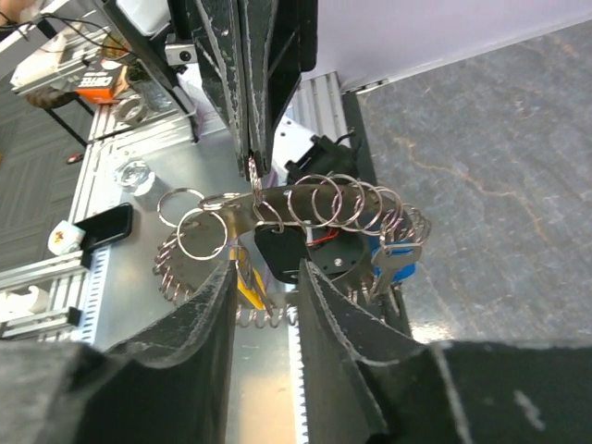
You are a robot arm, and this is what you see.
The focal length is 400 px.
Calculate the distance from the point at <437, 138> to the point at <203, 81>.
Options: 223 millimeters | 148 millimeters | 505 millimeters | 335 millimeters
505 millimeters
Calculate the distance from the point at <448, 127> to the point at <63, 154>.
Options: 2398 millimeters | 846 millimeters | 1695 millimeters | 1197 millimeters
2398 millimeters
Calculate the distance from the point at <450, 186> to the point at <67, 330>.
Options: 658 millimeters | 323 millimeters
658 millimeters
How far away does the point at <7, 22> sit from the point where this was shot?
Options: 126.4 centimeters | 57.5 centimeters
57.5 centimeters
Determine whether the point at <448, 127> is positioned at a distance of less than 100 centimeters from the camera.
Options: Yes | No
Yes
